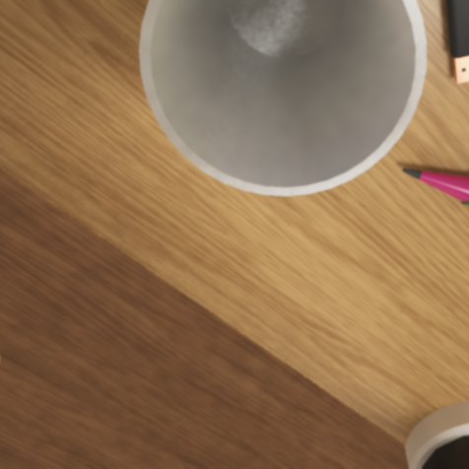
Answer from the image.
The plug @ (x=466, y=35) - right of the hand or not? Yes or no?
Yes.
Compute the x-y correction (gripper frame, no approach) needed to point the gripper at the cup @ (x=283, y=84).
Left 0.4 centimetres; up 0.4 centimetres.
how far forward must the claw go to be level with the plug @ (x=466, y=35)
Roughly 17.2 centimetres.
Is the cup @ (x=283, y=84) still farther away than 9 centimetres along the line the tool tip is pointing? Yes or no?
Yes.
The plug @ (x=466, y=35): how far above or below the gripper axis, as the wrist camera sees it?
Up 2.0 centimetres.
